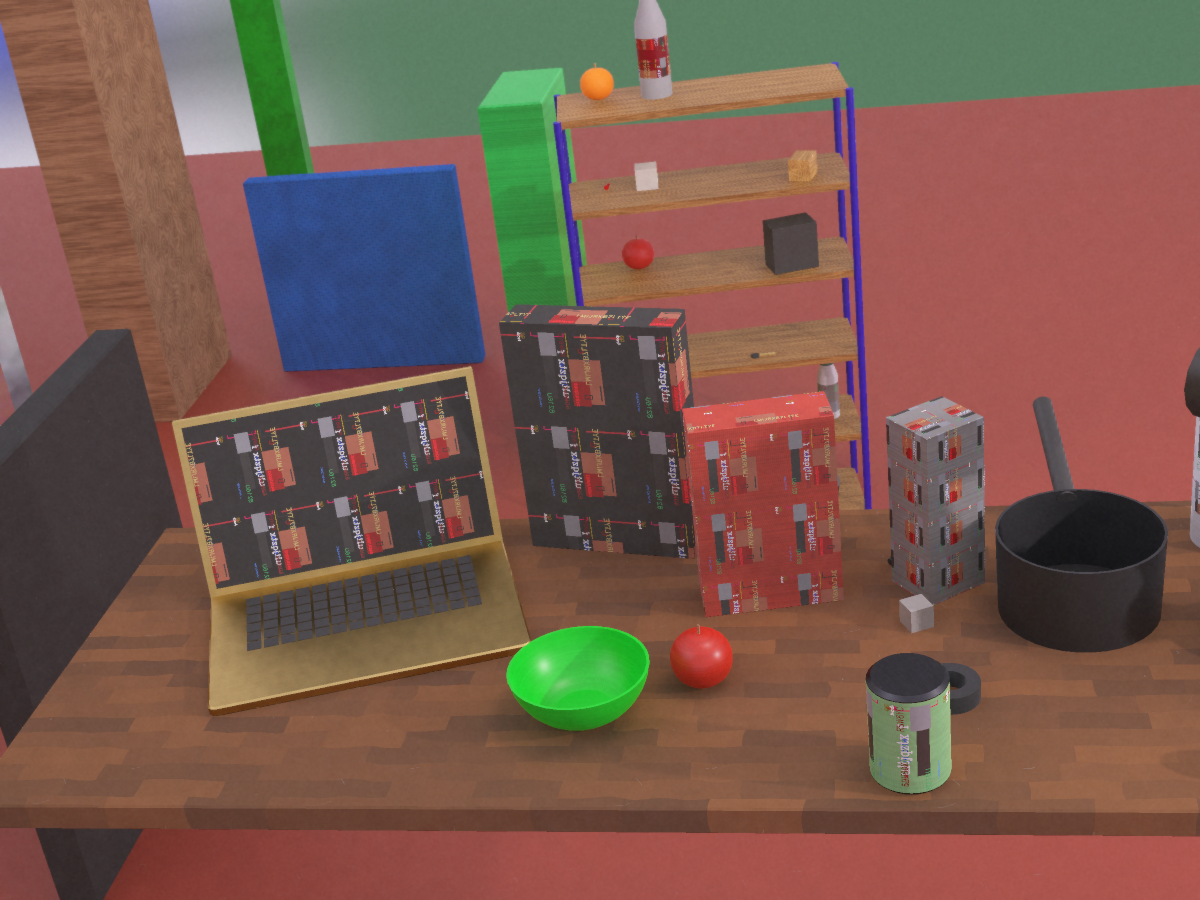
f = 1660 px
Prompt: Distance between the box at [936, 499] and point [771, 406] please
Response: roughly 20 cm

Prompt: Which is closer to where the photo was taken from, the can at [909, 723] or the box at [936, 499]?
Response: the can

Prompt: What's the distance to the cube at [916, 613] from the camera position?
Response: roughly 172 cm

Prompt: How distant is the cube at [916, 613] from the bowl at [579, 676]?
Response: roughly 36 cm

